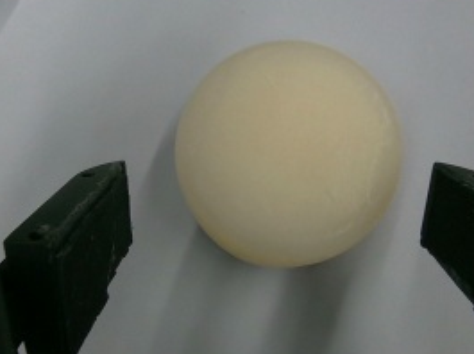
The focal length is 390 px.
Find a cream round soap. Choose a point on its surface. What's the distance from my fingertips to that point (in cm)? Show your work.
Where the fingertips would meet: at (276, 185), depth ~ 11.4 cm
Cream round soap: at (288, 140), depth ~ 11.0 cm
Forward = object depth - fingertip depth = 11.0 - 11.4 = -0.4 cm
Right of the fingertips ~ 0.3 cm
Down from the fingertips ~ -1.3 cm
Straight-line distance = sqrt(forward**2 + right**2 + down**2) = sqrt((-0.4)**2 + 0.3**2 + (-1.3)**2) = 1.4 cm
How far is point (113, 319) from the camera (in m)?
0.13
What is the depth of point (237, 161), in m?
0.11
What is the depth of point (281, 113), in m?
0.11
